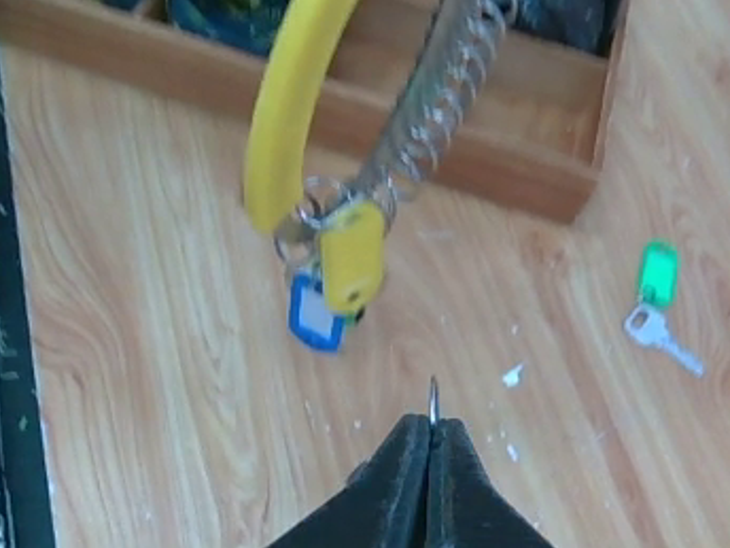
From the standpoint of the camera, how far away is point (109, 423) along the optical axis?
0.39 metres

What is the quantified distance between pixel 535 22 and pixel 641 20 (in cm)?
15.8

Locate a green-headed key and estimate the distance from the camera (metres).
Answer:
(654, 277), 0.468 metres

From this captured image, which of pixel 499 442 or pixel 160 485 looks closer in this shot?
pixel 160 485

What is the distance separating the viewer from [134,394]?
39.9 centimetres

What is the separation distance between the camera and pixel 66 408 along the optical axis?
39.2cm

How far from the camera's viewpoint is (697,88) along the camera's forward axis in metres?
0.56

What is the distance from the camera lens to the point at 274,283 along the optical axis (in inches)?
17.28

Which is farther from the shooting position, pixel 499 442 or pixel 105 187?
pixel 105 187

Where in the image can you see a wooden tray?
[325,137]

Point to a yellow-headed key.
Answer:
[351,260]

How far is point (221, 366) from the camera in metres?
0.41

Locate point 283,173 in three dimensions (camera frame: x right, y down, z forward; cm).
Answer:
(-1.9, -2.4, 20.7)

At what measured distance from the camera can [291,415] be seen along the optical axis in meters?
0.40

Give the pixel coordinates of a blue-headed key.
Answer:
[308, 313]

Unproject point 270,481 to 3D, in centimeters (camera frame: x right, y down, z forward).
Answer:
(-4.3, 9.6, 38.5)

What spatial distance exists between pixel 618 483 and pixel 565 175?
0.553 feet

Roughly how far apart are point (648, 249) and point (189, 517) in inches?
11.65

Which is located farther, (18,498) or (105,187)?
(105,187)

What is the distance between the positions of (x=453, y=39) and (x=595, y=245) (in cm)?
30.9

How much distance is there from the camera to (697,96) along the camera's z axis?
558 millimetres
